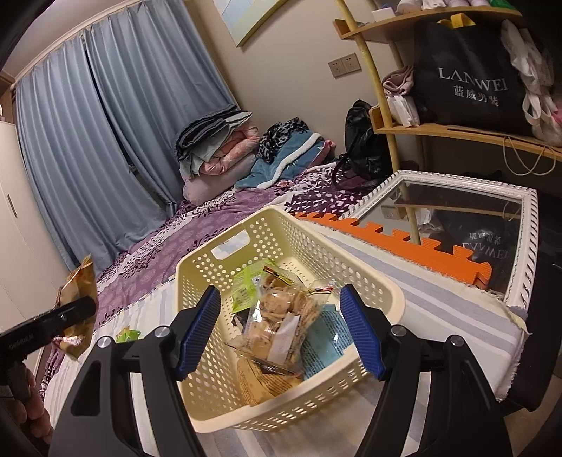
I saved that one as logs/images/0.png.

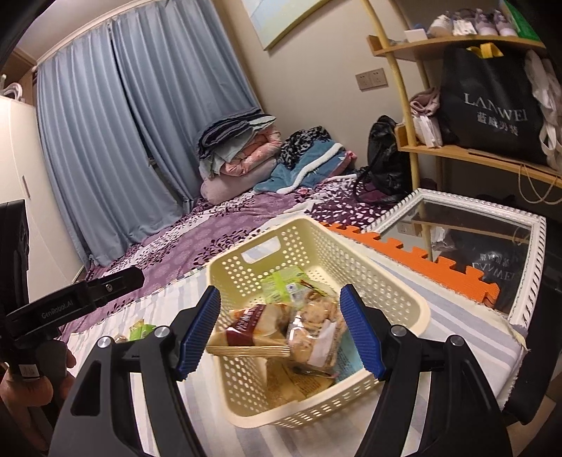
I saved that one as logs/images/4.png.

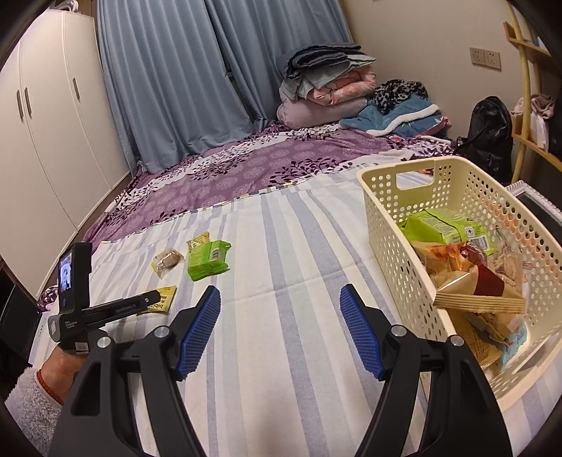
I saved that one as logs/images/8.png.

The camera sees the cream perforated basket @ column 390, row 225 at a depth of 0.170 m.
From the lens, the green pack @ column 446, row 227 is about 0.190 m away.
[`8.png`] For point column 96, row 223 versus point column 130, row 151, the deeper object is point column 130, row 151.
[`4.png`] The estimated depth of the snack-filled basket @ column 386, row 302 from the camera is 0.207 m.
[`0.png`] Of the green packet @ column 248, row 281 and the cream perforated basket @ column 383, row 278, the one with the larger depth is the green packet.
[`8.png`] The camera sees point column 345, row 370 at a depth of 0.172 m.
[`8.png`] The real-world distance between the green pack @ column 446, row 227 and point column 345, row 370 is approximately 0.187 m.
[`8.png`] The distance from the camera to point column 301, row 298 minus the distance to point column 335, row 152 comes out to -0.595 m.
